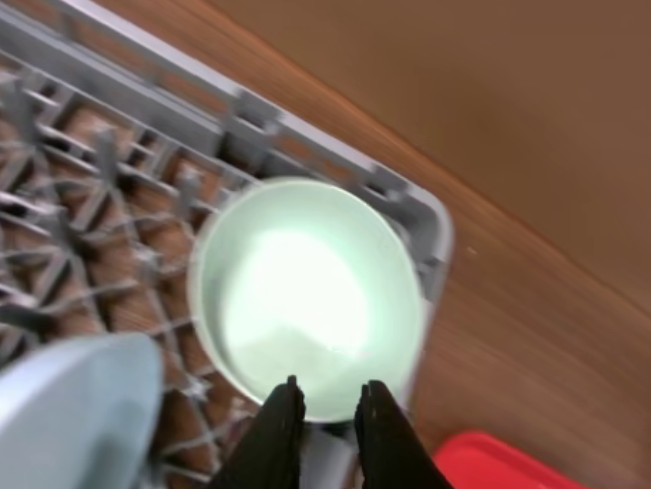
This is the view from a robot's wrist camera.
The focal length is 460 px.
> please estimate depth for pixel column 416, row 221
approx. 323 millimetres
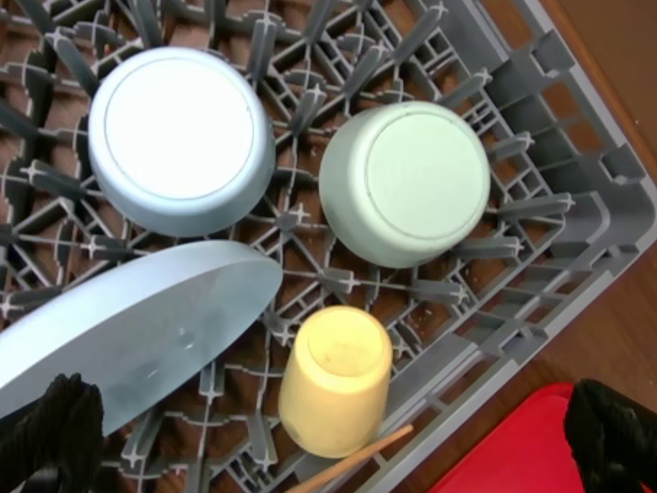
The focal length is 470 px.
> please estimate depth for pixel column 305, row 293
approx. 363 millimetres
